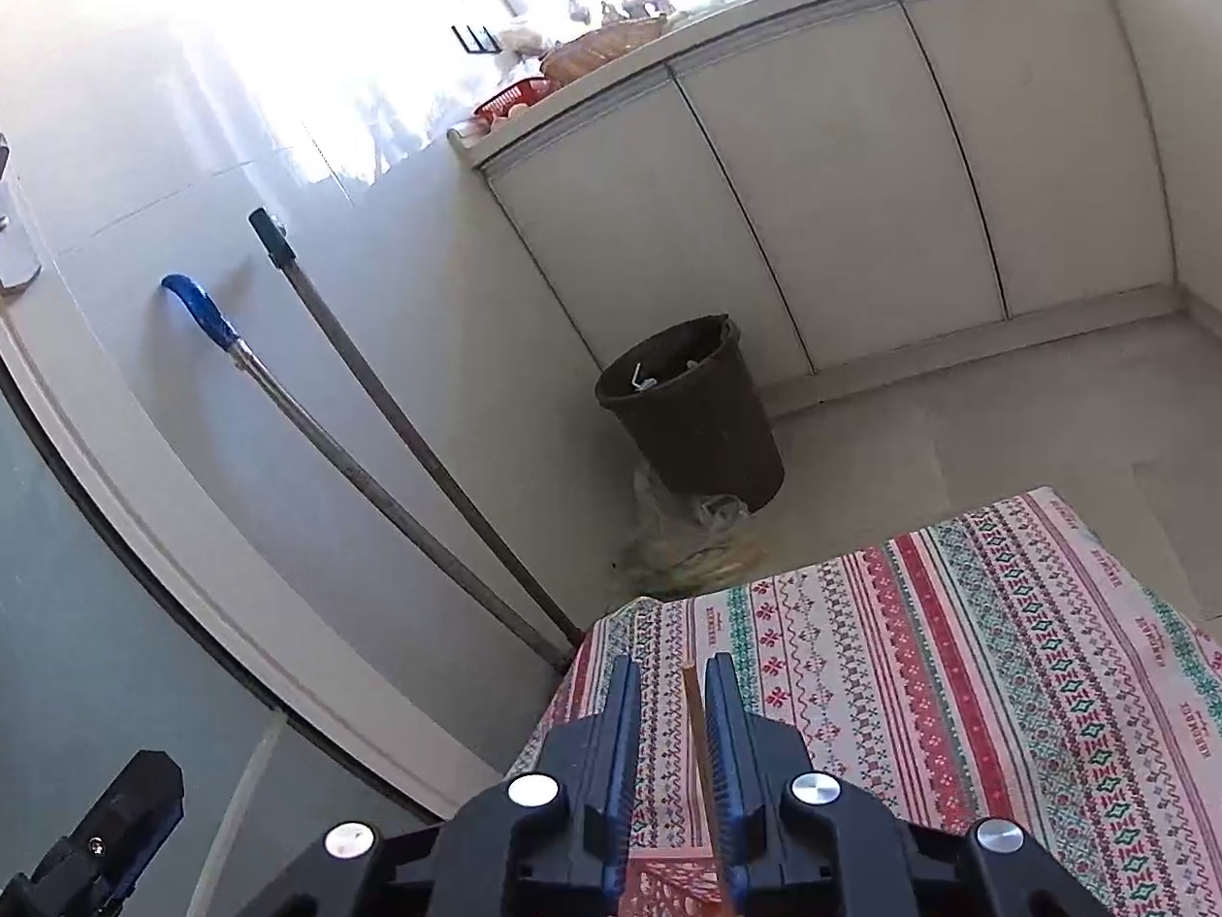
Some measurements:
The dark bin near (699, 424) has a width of 21.6 cm.
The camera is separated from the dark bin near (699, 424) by 91.9 cm.
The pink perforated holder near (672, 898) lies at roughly 27.7 cm from the camera.
